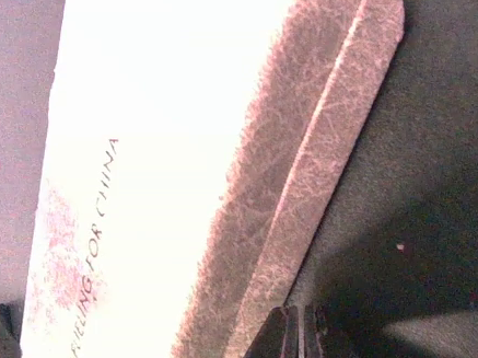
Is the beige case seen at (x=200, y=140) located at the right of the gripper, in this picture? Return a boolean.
false
